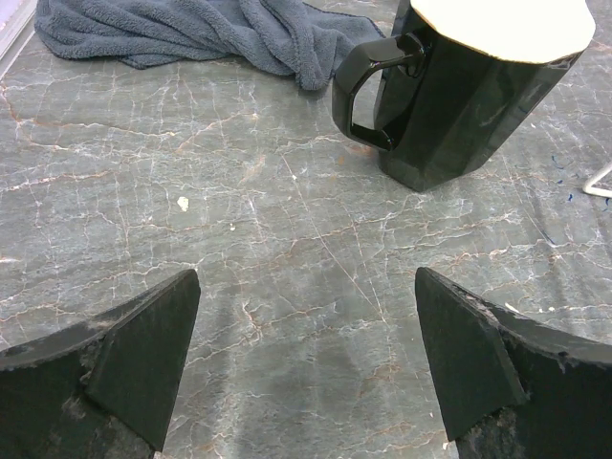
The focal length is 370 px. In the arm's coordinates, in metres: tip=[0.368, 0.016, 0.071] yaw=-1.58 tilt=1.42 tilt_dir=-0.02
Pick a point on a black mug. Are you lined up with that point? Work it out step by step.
Black mug: pixel (460, 86)
Going straight down, the gripper lands at: (298, 321)
Offset right in the image: about 0.068 m
Offset up in the image: about 0.082 m
Image right, in the arm's axes = (cos(yaw), sin(yaw)) = (cos(-1.58), sin(-1.58)) = (-0.009, -1.000)
Image up, in the arm's axes = (-sin(yaw), cos(yaw)) = (1.000, -0.009)
Move = offset right * image right + offset up * image up = 0.068 * (-0.009, -1.000) + 0.082 * (1.000, -0.009) = (0.081, -0.069) m
Target = tip + move = (0.368, 0.016) + (0.081, -0.069) = (0.449, -0.053) m
Distance to move = sqrt(0.081^2 + (-0.069)^2) = 0.106 m
Lined up (within 0.02 m)? 0.106 >= 0.02, so no
